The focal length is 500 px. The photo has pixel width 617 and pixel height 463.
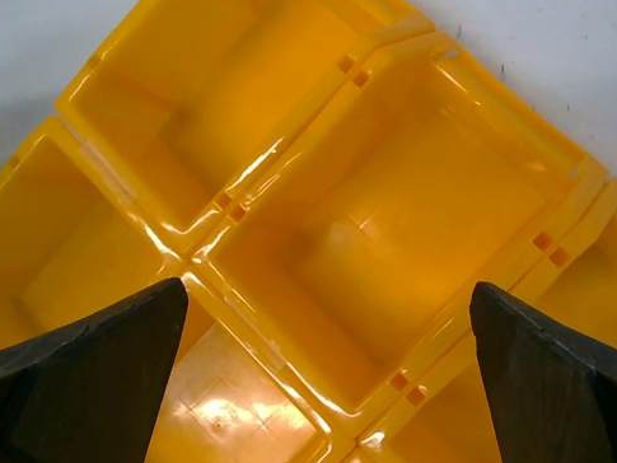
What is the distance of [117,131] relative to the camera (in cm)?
29.9

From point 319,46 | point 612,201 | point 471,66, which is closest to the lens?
point 612,201

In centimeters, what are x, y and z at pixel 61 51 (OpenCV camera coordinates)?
(-18.0, -13.2, 37.6)

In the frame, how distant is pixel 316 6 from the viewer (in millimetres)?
320

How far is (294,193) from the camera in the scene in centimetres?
26.4

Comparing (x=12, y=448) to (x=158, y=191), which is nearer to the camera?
(x=12, y=448)

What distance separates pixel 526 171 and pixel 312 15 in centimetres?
16.6

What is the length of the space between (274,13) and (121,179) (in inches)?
5.92

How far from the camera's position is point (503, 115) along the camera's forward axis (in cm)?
24.6

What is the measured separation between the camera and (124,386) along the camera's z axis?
0.376 ft

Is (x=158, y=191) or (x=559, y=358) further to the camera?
(x=158, y=191)

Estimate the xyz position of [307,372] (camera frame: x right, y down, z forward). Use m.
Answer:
(0.000, 0.065, 0.232)

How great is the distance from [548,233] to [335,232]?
133mm

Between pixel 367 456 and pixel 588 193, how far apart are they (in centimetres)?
15.5

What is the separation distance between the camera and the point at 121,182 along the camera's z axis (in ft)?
0.871

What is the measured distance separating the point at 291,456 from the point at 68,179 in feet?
0.712

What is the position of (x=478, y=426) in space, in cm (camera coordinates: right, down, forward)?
(9.2, 10.5, 26.2)

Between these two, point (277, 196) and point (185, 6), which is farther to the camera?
point (185, 6)

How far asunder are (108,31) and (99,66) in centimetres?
11.1

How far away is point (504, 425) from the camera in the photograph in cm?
11.6

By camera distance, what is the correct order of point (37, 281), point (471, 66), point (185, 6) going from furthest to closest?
1. point (37, 281)
2. point (185, 6)
3. point (471, 66)

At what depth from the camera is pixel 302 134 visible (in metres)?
0.239

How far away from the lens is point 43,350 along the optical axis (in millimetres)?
95
